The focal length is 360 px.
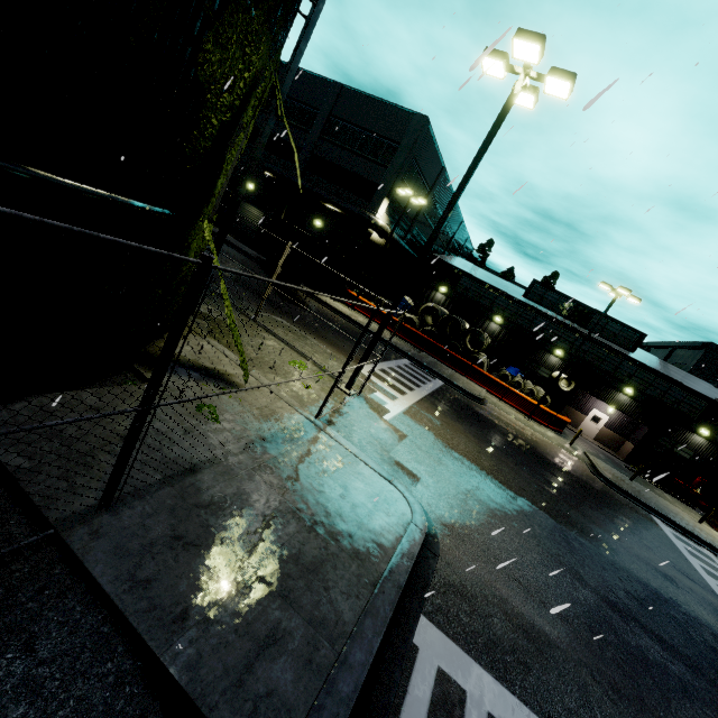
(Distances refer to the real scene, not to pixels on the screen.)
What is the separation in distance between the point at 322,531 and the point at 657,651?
25.8ft

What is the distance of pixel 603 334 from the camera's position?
33.6 metres

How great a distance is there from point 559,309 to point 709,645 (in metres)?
30.6

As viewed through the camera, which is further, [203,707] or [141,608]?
[141,608]

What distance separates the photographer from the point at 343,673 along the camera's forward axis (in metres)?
3.62

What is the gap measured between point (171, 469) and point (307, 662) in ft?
8.74

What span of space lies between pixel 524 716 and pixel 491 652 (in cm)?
73

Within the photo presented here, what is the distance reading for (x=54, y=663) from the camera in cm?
278

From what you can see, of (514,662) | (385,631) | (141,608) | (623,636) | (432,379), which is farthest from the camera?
(432,379)

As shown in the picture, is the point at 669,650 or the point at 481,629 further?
the point at 669,650

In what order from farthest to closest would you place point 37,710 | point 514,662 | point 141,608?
point 514,662 > point 141,608 > point 37,710

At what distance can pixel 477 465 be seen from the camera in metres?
11.9

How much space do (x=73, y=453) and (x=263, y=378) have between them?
469 cm

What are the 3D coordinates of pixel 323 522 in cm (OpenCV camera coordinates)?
(-54, 248, 545)

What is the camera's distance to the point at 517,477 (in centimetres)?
1291

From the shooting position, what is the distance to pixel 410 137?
88.1ft

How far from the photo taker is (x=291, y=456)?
6562 mm

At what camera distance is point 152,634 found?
3129mm

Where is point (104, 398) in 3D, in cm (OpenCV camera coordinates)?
(-386, 60, 545)

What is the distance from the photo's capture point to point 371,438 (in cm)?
937

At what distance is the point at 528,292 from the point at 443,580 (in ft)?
115

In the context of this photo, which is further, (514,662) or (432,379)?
(432,379)

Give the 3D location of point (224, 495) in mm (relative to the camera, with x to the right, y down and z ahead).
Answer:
(-1847, 1878, 4945)
